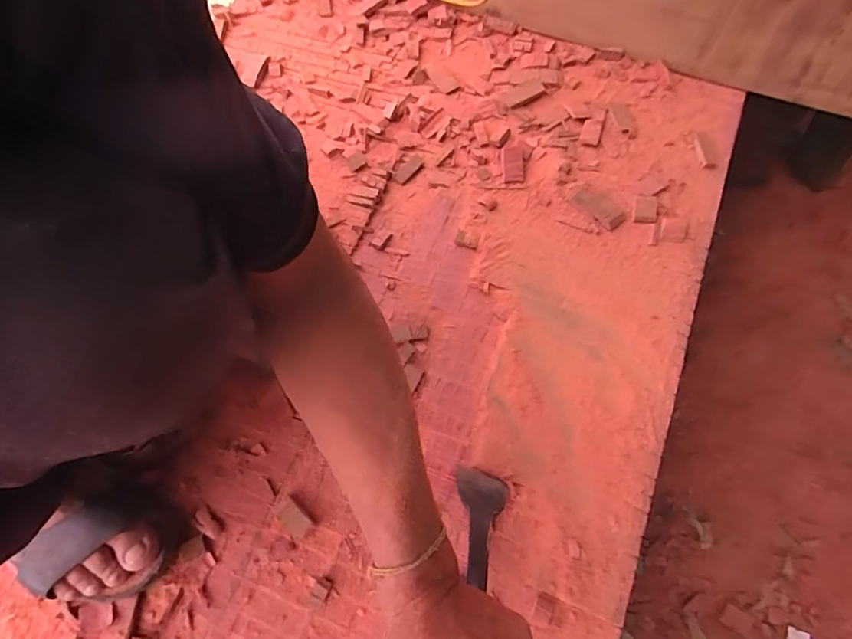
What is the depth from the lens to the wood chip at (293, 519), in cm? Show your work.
Edges: (282, 507), (307, 534)
Real size parallel to the image plane ≈ 3.6 cm
Apparent size = √((307 − 282)² + (534 − 507)²) = 37 px
Focal length ≈ 470 px
Depth = focal length × real size ÷ apparent size = 470 × 3.6 ÷ 37 = 45.7 cm
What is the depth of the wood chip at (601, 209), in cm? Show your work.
Edges: (579, 188), (621, 224)
Real size parallel to the image plane ≈ 6.6 cm
Apparent size = √((621 − 579)² + (224 − 188)²) = 55 px
Depth = focal length × real size ÷ apparent size = 470 × 6.6 ÷ 55 = 56.4 cm
